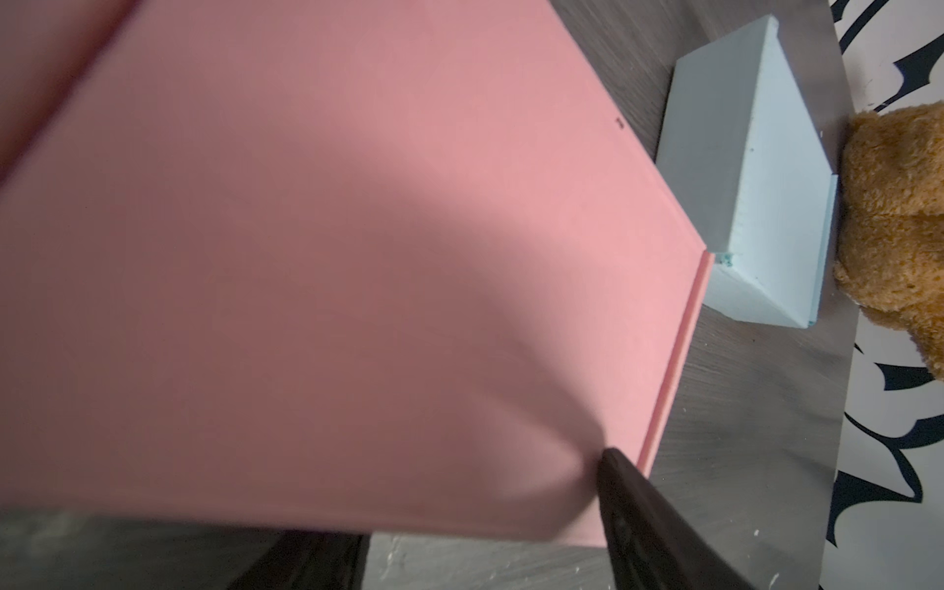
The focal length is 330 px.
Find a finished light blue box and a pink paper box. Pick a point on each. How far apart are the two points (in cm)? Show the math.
Finished light blue box: pixel (742, 162), depth ≈ 13.7 cm
Pink paper box: pixel (300, 179), depth ≈ 5.2 cm
Gap across the image ≈ 13.9 cm
Depth gap = 13.7 - 5.2 = 8.5 cm
Total distance = √(gap across the image² + depth gap²) = √(13.9² + 8.5²) = 16.3 cm
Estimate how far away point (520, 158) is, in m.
0.077
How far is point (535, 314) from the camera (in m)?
0.079
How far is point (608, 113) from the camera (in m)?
0.093
